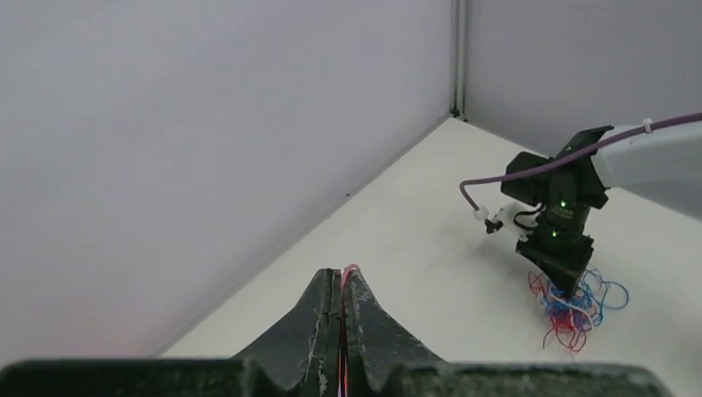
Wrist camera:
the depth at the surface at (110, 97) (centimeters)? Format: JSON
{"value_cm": 55.4}

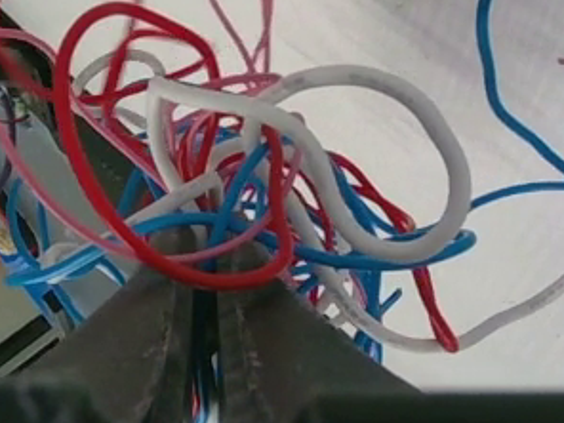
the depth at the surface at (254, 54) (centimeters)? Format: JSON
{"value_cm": 31.5}

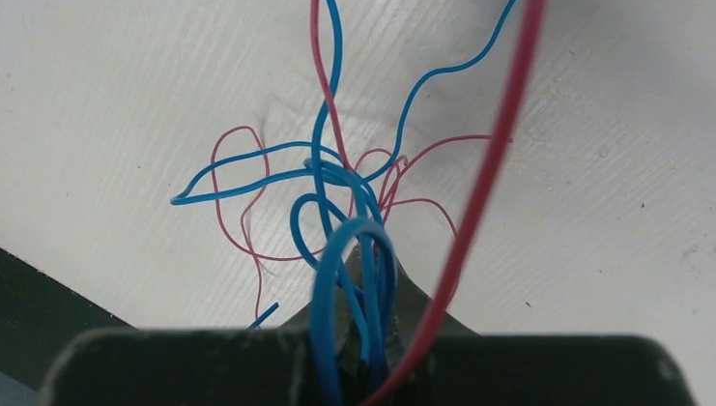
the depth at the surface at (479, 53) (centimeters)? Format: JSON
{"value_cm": 16.1}

